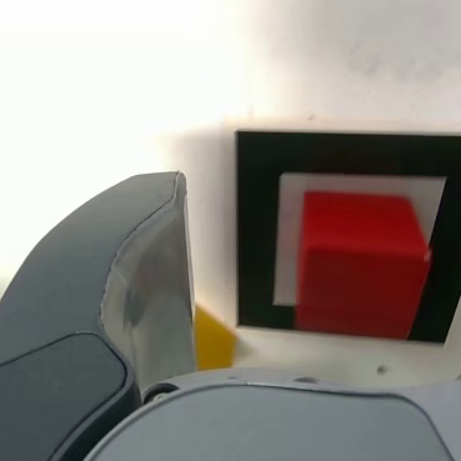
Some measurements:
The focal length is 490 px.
The red cube at (365,257) has a width of 4.2 cm.
The scene depth at the red cube at (365,257) is 16.5 cm.
